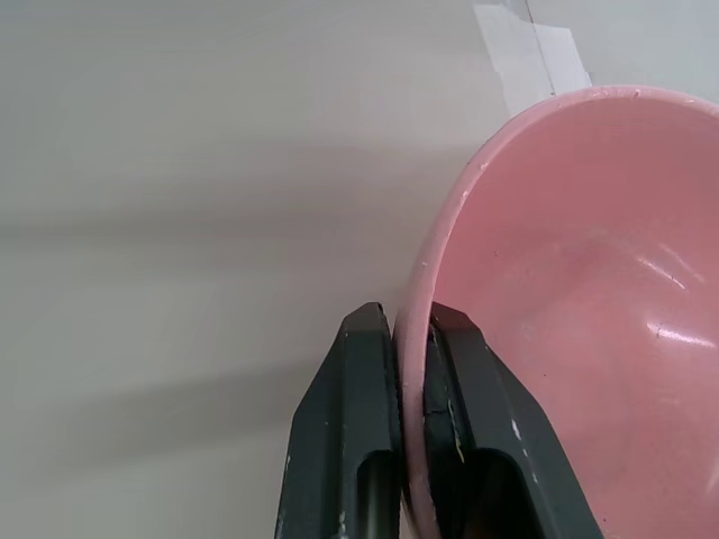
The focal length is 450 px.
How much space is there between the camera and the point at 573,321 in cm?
13.2

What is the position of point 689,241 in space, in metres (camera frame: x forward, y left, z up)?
(0.136, -0.104, 0.008)

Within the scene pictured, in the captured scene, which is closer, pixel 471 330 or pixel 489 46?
pixel 471 330

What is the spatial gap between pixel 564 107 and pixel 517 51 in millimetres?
144

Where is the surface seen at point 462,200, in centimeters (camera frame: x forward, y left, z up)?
(7.7, -1.9, 1.2)

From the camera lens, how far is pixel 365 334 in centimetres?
7.3

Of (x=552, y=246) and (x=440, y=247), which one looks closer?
(x=440, y=247)

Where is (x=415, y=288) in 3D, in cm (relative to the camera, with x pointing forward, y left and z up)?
(7.4, -1.0, -0.3)

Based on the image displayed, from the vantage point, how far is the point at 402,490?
64 millimetres

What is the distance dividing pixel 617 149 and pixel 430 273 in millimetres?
72

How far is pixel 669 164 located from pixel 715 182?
0.053 ft

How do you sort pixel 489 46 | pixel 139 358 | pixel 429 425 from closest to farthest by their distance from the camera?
pixel 429 425 → pixel 139 358 → pixel 489 46

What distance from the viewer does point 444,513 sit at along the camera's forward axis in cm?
6.2

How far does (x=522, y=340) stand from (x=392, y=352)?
6.8cm

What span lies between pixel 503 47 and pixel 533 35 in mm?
22

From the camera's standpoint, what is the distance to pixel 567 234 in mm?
132

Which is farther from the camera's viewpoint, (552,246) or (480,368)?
(552,246)

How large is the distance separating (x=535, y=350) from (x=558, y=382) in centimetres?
1.2

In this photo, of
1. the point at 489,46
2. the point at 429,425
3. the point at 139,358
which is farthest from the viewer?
the point at 489,46

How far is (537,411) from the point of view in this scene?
0.064 metres

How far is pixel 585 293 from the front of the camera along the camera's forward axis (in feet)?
0.439

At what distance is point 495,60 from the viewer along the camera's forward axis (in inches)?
7.86

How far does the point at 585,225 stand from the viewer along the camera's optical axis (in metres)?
0.132
